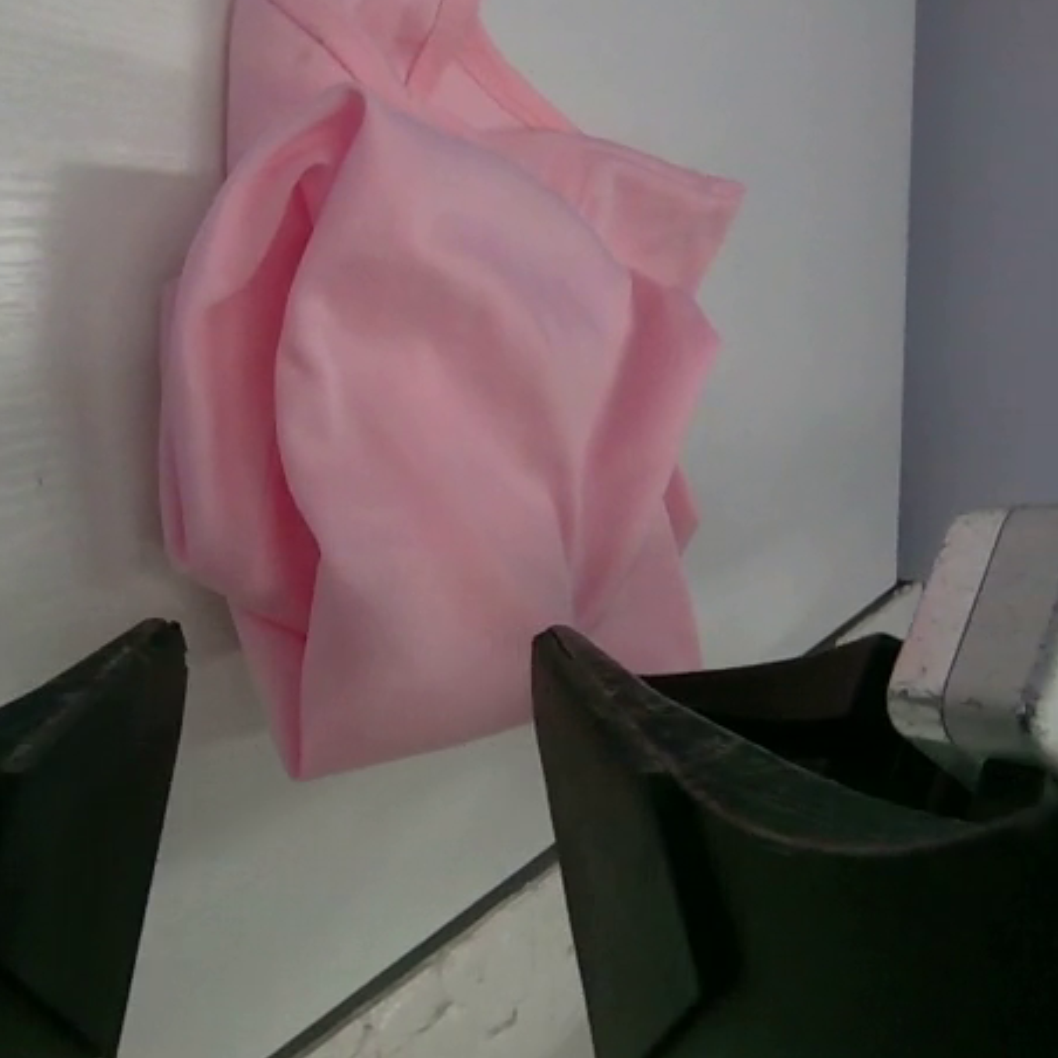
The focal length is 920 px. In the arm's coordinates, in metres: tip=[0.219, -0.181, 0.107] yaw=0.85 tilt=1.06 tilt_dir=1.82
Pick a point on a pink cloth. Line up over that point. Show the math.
Pink cloth: at (438, 333)
Spot straight below the gripper: (66, 575)
Offset right in the picture: about 0.075 m
Offset up in the picture: about 0.059 m
Picture right, in the arm's axes = (cos(yaw), sin(yaw)) = (cos(0.85), sin(0.85)) = (0.660, 0.751)
Picture up, in the arm's axes = (-sin(yaw), cos(yaw)) = (-0.751, 0.660)
Move = offset right * picture right + offset up * picture up = 0.075 * (0.660, 0.751) + 0.059 * (-0.751, 0.660) = (0.005, 0.095) m
Target = tip + move = (0.219, -0.181) + (0.005, 0.095) = (0.224, -0.086) m
Distance to move = sqrt(0.005^2 + 0.095^2) = 0.095 m
Already lined up (within 0.02 m)? 0.095 >= 0.02, so no
